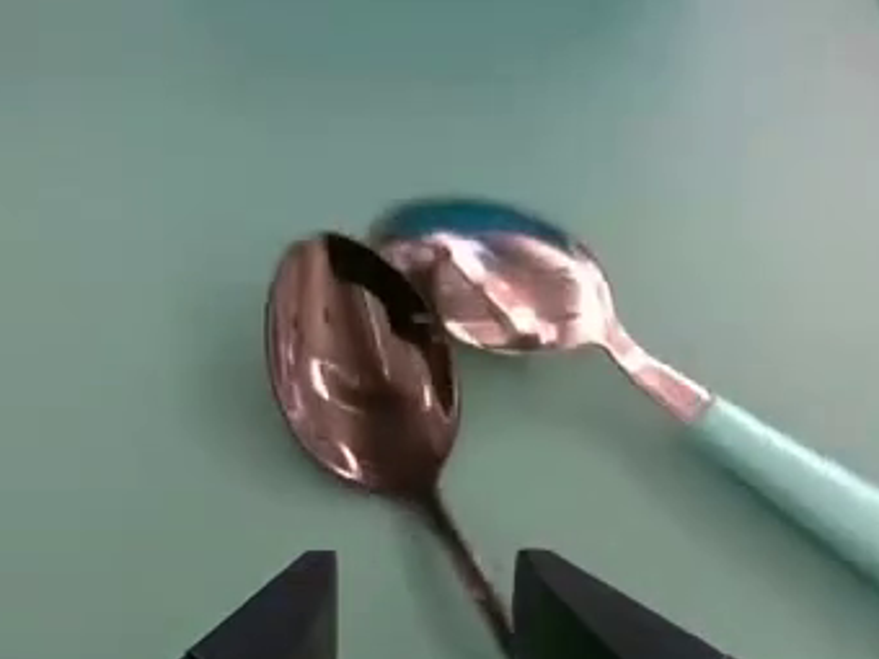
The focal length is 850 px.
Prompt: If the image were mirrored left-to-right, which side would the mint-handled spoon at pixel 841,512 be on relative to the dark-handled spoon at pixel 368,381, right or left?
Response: left

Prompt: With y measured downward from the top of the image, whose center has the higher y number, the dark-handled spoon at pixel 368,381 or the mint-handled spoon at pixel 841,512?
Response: the mint-handled spoon

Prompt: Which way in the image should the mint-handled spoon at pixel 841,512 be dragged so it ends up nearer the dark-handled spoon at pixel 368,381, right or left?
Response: left

